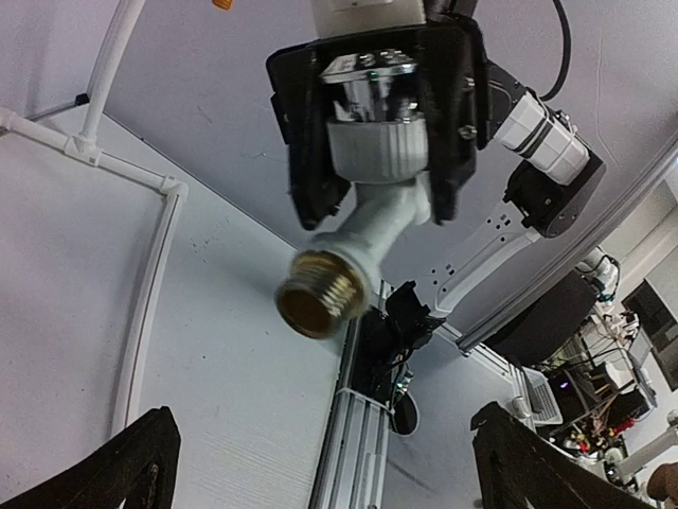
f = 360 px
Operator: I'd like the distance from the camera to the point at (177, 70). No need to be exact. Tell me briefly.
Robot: The depth at the point at (177, 70) is 599 millimetres.
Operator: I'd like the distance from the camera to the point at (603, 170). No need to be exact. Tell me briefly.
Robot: The depth at the point at (603, 170) is 347 millimetres.
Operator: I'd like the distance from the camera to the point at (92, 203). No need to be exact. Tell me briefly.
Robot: The depth at the point at (92, 203) is 477 millimetres.
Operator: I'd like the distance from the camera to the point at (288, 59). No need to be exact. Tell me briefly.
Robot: The depth at the point at (288, 59) is 131 millimetres.
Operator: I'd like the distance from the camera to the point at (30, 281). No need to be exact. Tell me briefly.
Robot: The depth at the point at (30, 281) is 336 millimetres.
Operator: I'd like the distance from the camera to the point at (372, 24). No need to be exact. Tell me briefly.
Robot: The depth at the point at (372, 24) is 139 millimetres.
